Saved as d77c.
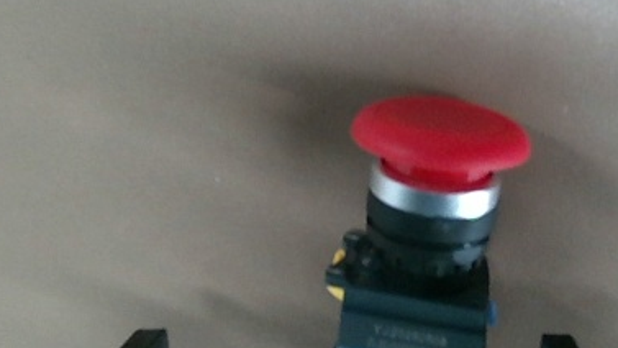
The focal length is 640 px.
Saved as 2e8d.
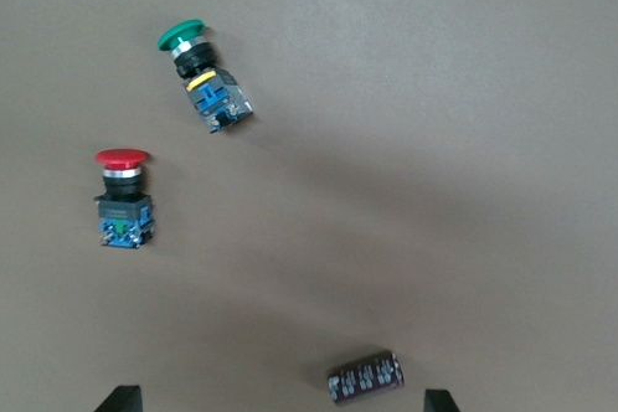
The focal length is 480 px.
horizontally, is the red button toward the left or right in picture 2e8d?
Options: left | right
left
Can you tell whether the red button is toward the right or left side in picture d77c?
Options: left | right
right
